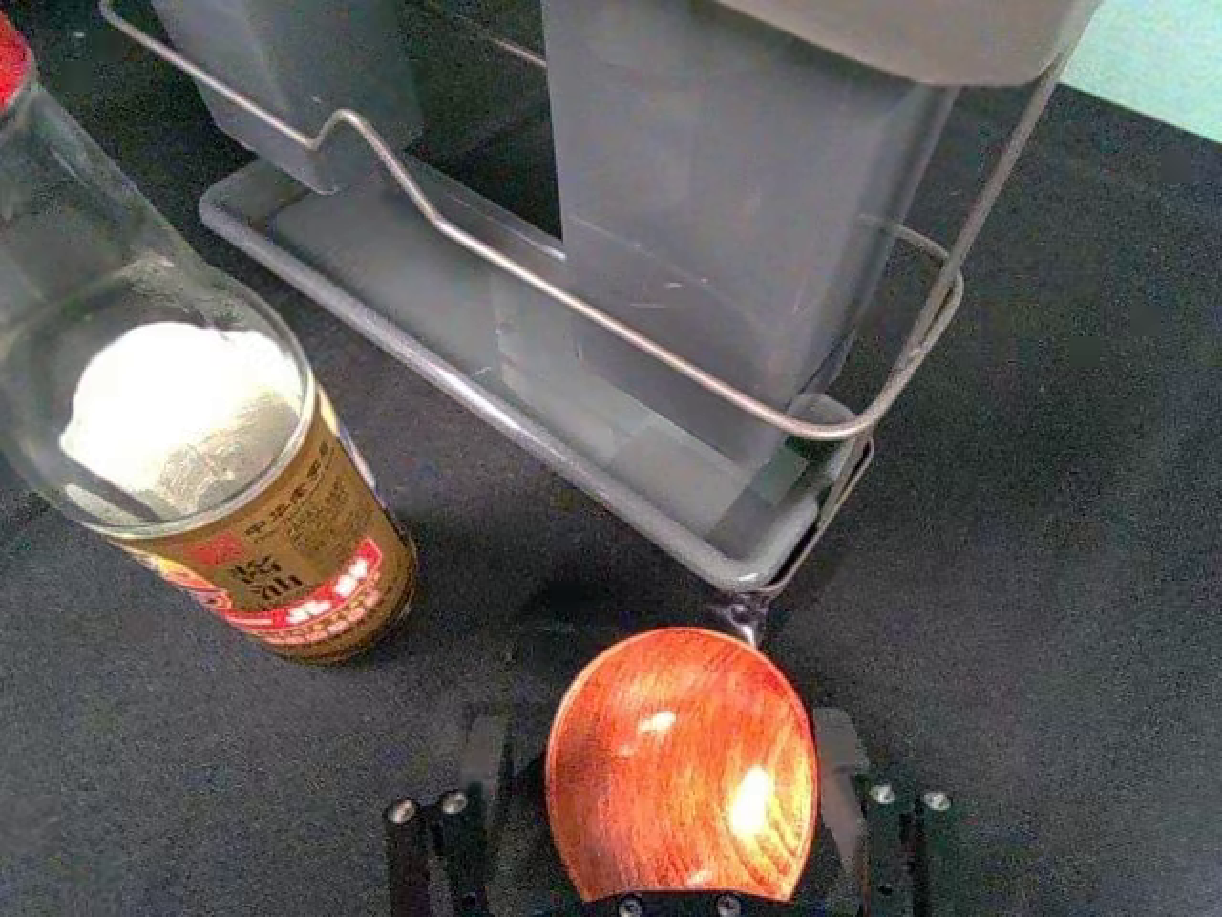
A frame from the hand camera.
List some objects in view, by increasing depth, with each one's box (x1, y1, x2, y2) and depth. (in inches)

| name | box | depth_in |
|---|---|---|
| glass bottle | [0, 15, 416, 661] | 4.2 |
| gray plastic container | [544, 0, 955, 462] | 4.6 |
| gray plastic container | [153, 0, 420, 193] | 7.5 |
| gray utensil holder rack | [99, 0, 1067, 642] | 9.7 |

